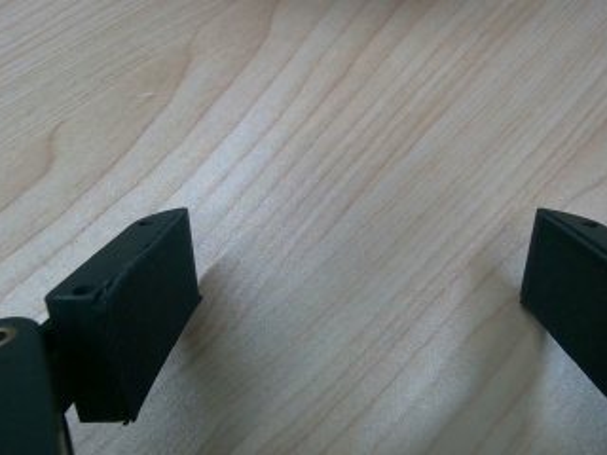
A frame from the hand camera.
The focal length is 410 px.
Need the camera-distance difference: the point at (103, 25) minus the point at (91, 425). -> 6 cm.
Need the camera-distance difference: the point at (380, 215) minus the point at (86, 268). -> 4 cm.
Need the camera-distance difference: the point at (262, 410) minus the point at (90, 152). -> -3 cm.
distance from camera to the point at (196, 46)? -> 14 cm.
